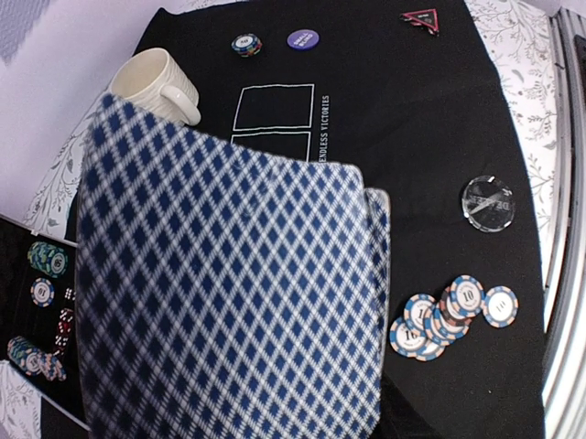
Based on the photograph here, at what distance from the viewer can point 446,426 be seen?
0.703 feet

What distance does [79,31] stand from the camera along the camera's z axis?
0.372m

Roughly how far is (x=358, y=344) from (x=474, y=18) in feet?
1.831

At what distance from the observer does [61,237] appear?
1.204 ft

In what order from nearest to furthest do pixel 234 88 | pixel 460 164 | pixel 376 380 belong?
1. pixel 376 380
2. pixel 460 164
3. pixel 234 88

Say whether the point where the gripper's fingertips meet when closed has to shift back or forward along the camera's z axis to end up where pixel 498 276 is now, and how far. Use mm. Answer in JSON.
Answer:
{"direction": "forward", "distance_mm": 160}

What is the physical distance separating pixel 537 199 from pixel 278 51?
389 mm

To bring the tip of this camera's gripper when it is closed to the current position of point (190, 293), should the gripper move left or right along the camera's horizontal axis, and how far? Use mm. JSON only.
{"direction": "left", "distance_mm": 16}

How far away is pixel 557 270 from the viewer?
246 mm

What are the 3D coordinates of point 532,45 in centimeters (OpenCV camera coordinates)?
(39.1, -27.6, 34.7)

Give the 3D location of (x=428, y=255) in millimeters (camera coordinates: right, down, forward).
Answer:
(131, 38, 276)

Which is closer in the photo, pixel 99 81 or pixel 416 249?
pixel 416 249

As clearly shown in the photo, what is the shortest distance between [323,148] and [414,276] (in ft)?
0.544

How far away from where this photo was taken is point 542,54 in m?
0.338

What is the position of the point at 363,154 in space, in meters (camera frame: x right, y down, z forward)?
(0.079, -0.066, 0.325)

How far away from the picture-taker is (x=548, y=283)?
24.3cm

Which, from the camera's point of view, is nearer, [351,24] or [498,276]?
[498,276]

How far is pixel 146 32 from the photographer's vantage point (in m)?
0.485

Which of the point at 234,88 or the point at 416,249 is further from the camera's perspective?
the point at 234,88

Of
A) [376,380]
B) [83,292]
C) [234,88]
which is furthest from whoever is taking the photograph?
[234,88]

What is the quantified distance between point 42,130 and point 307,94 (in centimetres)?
43.3

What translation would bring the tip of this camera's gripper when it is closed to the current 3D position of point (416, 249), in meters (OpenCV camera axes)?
(0.119, -0.020, 0.186)

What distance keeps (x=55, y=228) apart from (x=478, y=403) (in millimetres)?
571

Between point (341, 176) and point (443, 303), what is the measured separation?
0.776 feet

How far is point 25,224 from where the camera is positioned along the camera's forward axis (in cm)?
39.7

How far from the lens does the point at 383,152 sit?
322 millimetres

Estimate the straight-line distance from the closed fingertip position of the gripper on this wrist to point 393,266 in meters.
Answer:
0.208
